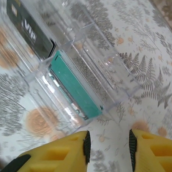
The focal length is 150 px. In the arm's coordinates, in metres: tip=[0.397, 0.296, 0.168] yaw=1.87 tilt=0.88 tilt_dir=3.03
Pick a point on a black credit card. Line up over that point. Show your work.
Black credit card: pixel (25, 27)
Where the gripper would land: (65, 136)
Offset right in the image ≈ -0.073 m
Offset up in the image ≈ 0.138 m
Image right, in the arm's axes = (cos(yaw), sin(yaw)) = (cos(1.87), sin(1.87)) = (-0.295, 0.956)
Image up, in the arm's axes = (-sin(yaw), cos(yaw)) = (-0.956, -0.295)
Move = offset right × image right + offset up × image up = -0.073 × (-0.295, 0.956) + 0.138 × (-0.956, -0.295) = (-0.110, -0.110) m
Target = tip + move = (0.397, 0.296) + (-0.110, -0.110) = (0.287, 0.186) m
Length of the move = √((-0.110)² + (-0.110)²) = 0.156 m
Lined up to begin with (within 0.02 m)? 0.156 ≥ 0.02, so no
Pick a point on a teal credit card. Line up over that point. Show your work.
Teal credit card: pixel (75, 86)
Where the gripper would land: (65, 136)
Offset right in the image ≈ -0.005 m, ignoring height (the point only appears right of the landing spot because of the viewpoint)
Offset up in the image ≈ 0.059 m
Image right, in the arm's axes = (cos(yaw), sin(yaw)) = (cos(1.87), sin(1.87)) = (-0.295, 0.956)
Image up, in the arm's axes = (-sin(yaw), cos(yaw)) = (-0.956, -0.295)
Move = offset right × image right + offset up × image up = -0.005 × (-0.295, 0.956) + 0.059 × (-0.956, -0.295) = (-0.055, -0.022) m
Target = tip + move = (0.397, 0.296) + (-0.055, -0.022) = (0.342, 0.274) m
Length of the move = √((-0.055)² + (-0.022)²) = 0.059 m
Lined up to begin with (within 0.02 m)? 0.059 ≥ 0.02, so no
